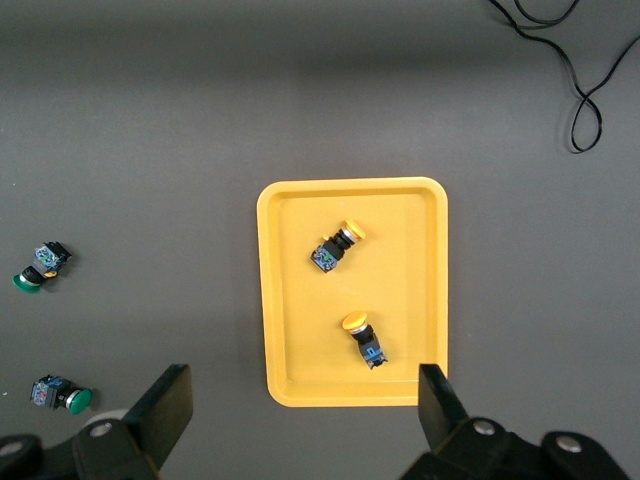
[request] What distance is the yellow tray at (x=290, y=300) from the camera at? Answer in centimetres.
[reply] 59.0
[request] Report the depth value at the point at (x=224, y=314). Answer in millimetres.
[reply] 601
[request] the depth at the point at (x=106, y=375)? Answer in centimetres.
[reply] 62.4
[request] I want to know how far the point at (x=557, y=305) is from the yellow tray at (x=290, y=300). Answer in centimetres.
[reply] 39.9
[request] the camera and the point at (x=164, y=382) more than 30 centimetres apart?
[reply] no
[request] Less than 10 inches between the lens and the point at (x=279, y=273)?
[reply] no
